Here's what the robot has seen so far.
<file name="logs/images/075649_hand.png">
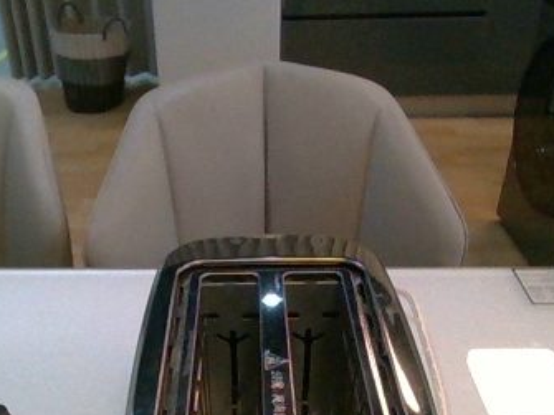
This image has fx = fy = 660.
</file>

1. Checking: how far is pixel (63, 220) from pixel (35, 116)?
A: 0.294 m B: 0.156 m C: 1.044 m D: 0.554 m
B
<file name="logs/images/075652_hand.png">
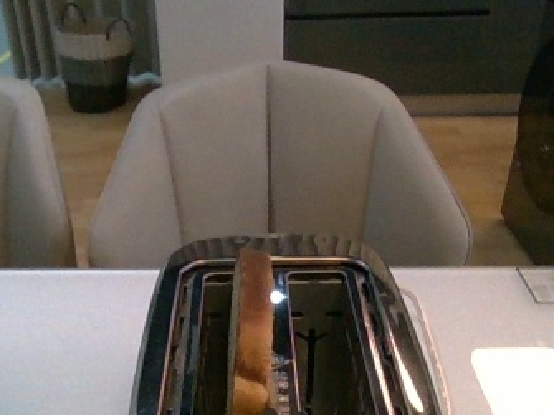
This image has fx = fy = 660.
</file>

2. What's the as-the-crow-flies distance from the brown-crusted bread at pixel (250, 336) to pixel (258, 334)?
0.004 m.
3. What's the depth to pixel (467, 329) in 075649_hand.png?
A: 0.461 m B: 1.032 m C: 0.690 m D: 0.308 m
C
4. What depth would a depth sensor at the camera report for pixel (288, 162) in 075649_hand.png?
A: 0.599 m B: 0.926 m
B
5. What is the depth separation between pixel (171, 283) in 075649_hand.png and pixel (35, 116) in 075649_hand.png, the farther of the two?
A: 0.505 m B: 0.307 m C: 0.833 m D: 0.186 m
A
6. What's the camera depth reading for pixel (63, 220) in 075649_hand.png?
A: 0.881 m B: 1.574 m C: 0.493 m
A
